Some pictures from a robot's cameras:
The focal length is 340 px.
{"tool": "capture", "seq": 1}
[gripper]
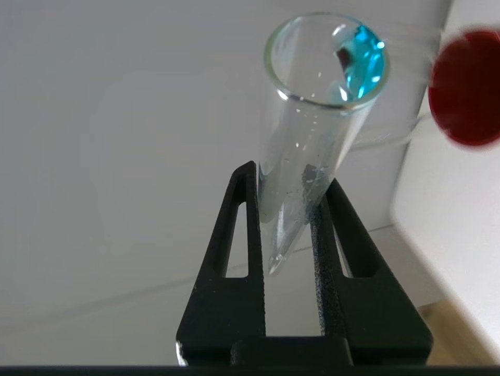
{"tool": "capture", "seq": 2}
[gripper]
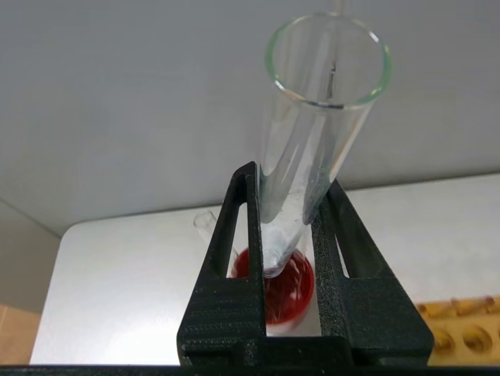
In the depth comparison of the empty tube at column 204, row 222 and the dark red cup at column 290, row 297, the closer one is the dark red cup.
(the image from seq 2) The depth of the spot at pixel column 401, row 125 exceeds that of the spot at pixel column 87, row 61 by 0.095 metres.
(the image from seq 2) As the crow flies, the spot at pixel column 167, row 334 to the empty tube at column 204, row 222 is 0.151 metres.
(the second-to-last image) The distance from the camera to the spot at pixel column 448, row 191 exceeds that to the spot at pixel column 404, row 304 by 0.331 metres.
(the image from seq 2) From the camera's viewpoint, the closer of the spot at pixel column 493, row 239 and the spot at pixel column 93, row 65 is the spot at pixel column 93, row 65.
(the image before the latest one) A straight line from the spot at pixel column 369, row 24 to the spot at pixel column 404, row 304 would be 0.339 metres long.
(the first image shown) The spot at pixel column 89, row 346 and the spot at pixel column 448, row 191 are 0.621 metres apart.
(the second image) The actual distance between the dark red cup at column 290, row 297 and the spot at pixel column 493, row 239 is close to 0.274 metres.
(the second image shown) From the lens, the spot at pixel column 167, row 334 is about 0.402 metres away.
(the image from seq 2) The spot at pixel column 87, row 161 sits 0.383 metres from the camera.
